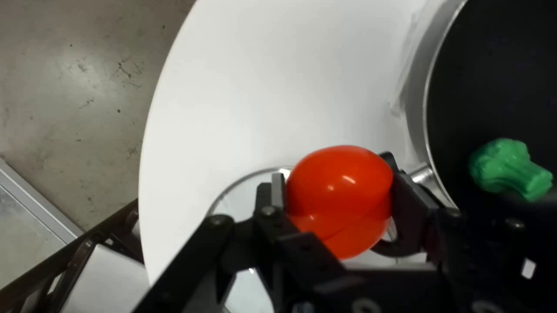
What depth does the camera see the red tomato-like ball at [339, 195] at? 0.148 metres.
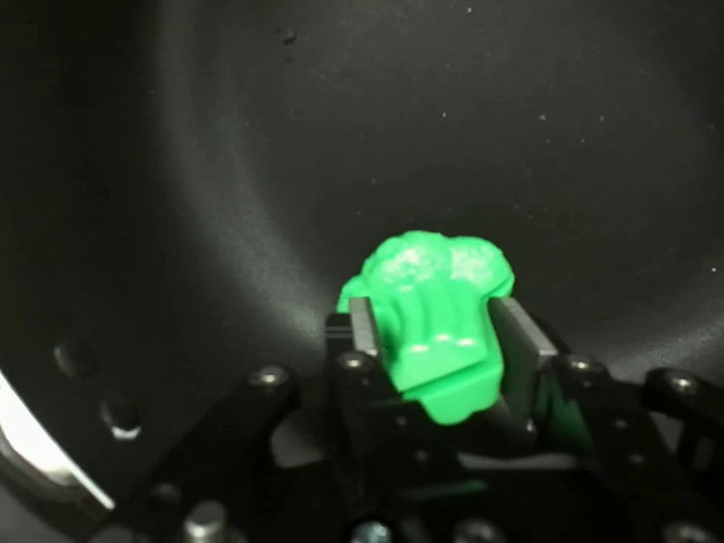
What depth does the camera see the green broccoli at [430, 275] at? 0.173 metres.
